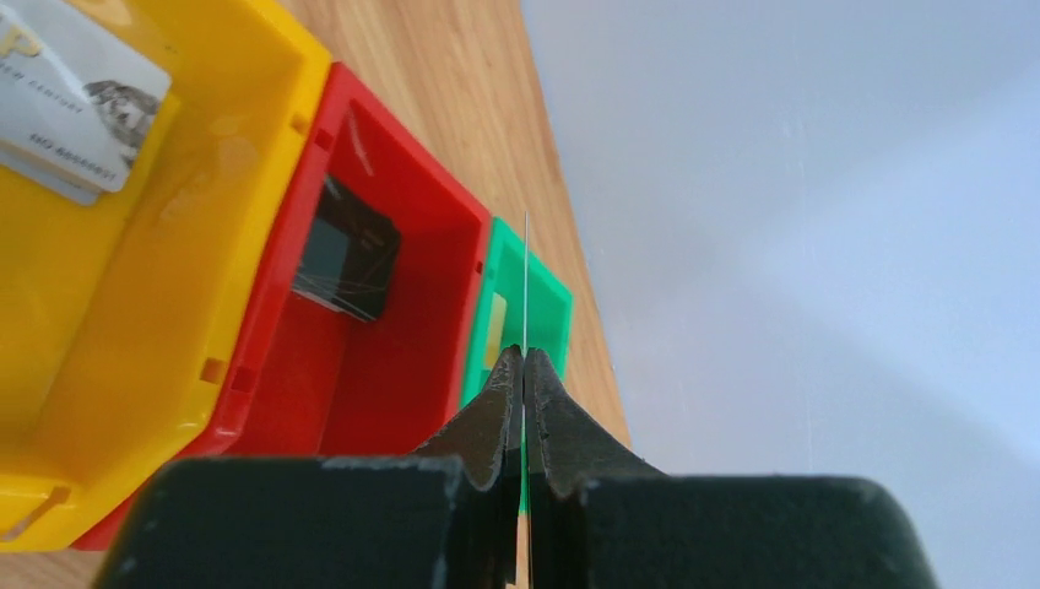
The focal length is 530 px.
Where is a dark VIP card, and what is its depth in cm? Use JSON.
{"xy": [345, 273], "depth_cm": 26.3}
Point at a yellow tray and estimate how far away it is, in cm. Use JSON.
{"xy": [128, 270], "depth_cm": 18.8}
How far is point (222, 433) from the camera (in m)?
0.154
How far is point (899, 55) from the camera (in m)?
0.421
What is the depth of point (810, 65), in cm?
44.7
